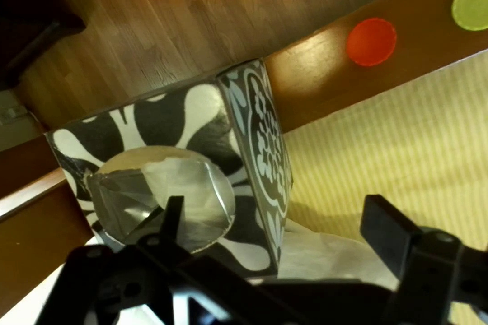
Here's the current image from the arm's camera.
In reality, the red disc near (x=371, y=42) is 32 millimetres wide.
